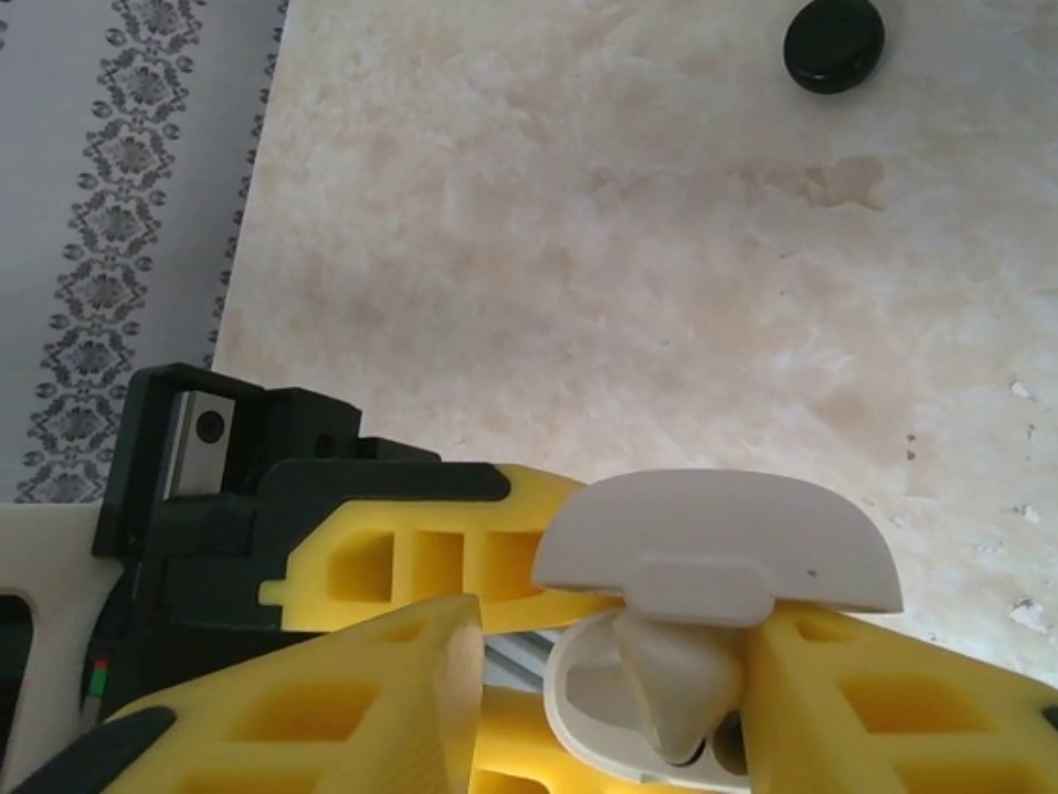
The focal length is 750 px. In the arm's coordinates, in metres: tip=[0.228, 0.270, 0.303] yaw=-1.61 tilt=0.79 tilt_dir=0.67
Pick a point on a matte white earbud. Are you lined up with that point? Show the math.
Matte white earbud: at (670, 683)
Where the gripper would land if lowered straight down: (608, 629)
Error right in the picture ~ 0.009 m
Error up in the picture ~ -0.005 m
Picture right, in the arm's axes = (cos(yaw), sin(yaw)) = (cos(-1.61), sin(-1.61)) = (-0.039, -0.999)
Picture up, in the arm's axes = (-sin(yaw), cos(yaw)) = (0.999, -0.039)
Move = error right * picture right + error up * picture up = 0.009 * (-0.039, -0.999) + (-0.005) * (0.999, -0.039) = (-0.005, -0.009) m
Target = tip + move = (0.228, 0.270) + (-0.005, -0.009) = (0.223, 0.261) m
Length of the move = sqrt((-0.005)**2 + (-0.009)**2) = 0.010 m
Lined up (within 0.02 m)? 0.010 < 0.02, so yes
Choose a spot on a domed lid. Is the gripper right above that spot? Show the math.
Domed lid: at (717, 549)
Where the gripper would land if lowered straight down: (608, 629)
Error right in the picture ~ 0.017 m
Error up in the picture ~ 0.012 m
Picture right, in the arm's axes = (cos(yaw), sin(yaw)) = (cos(-1.61), sin(-1.61)) = (-0.039, -0.999)
Picture up, in the arm's axes = (-sin(yaw), cos(yaw)) = (0.999, -0.039)
Move = error right * picture right + error up * picture up = 0.017 * (-0.039, -0.999) + 0.012 * (0.999, -0.039) = (0.011, -0.017) m
Target = tip + move = (0.228, 0.270) + (0.011, -0.017) = (0.239, 0.253) m
Length of the move = sqrt(0.011**2 + (-0.017)**2) = 0.02025 m
Lined up (within 0.02 m)? 0.02025 >= 0.02, so no
